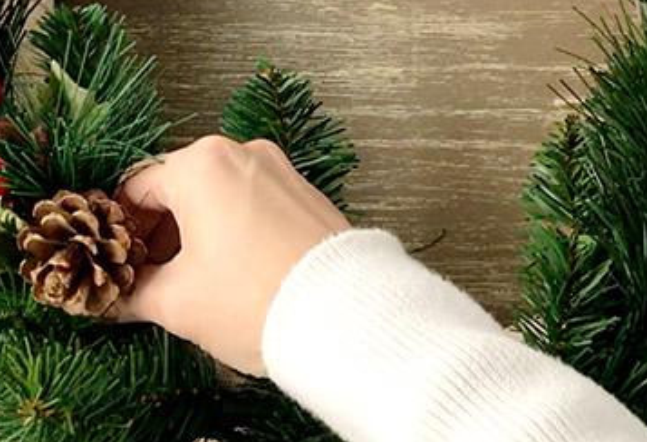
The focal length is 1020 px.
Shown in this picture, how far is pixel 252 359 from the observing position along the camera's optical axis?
501 mm

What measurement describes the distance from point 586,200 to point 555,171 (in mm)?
24

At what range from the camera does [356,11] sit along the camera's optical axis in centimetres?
81

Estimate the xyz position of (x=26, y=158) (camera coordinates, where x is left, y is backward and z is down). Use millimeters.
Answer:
(146, -503, -30)

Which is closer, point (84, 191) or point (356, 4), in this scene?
point (84, 191)

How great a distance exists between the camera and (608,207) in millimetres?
535

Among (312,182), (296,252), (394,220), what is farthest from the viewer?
(394,220)

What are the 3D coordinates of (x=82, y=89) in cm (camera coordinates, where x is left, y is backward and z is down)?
(13, -55, -7)

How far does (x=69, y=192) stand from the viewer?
0.50m

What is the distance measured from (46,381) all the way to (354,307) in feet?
0.46

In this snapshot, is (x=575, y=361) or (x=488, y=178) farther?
(x=488, y=178)

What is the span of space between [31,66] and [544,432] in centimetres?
44

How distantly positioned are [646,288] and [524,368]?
0.13 metres

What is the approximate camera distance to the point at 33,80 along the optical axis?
0.67m

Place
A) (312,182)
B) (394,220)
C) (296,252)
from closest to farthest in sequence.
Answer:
(296,252) → (312,182) → (394,220)

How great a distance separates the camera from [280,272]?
1.58 feet

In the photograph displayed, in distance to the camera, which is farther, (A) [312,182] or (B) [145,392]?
(A) [312,182]

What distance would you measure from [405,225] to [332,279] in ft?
0.98

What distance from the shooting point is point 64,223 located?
484mm

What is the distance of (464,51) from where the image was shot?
80 cm

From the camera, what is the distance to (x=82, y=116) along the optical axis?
1.75 feet

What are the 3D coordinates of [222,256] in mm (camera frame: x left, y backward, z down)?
(49, -496, 17)

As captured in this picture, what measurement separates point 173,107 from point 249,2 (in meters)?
0.11
